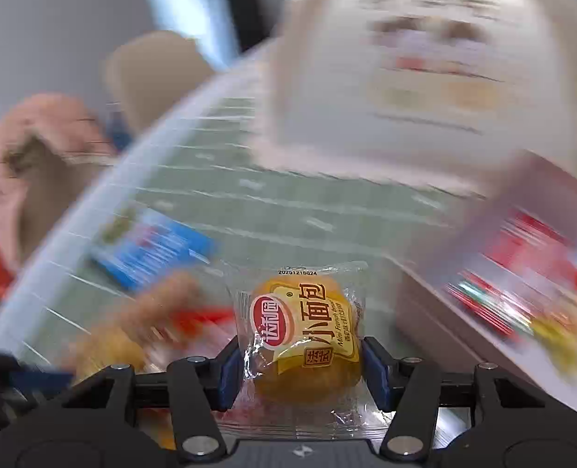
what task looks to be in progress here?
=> Picking up or moving a packaged snack with the gripper.
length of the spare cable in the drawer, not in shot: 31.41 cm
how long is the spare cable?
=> 31.41 cm
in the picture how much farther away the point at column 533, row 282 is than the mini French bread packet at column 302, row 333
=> about 0.116m
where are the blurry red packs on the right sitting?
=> in the open box
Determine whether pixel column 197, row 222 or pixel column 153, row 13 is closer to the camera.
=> pixel column 197, row 222
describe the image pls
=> A black gripper holds a small clear-wrapped snack with an orange and red label above a table, with blurry packets, an open box and chairs behind it.
